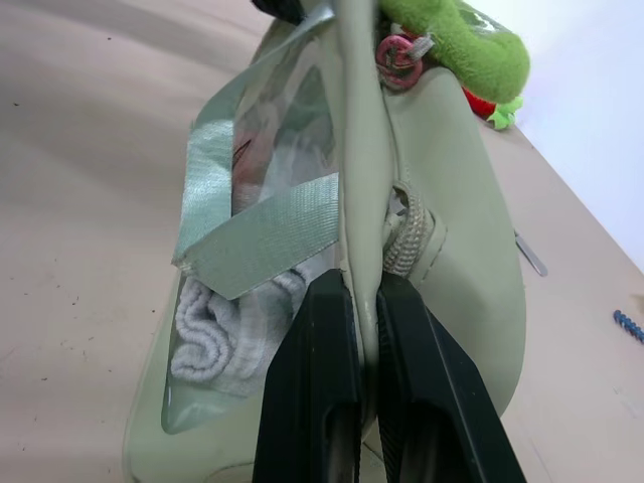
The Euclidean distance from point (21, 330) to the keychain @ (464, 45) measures 215 mm.
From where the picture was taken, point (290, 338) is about 71 mm away.
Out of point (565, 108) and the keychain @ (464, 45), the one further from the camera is point (565, 108).
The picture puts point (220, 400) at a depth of 137 mm.
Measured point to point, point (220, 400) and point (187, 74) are 308 mm apart.
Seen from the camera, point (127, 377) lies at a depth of 183 mm.
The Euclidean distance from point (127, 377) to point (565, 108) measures 721 mm.
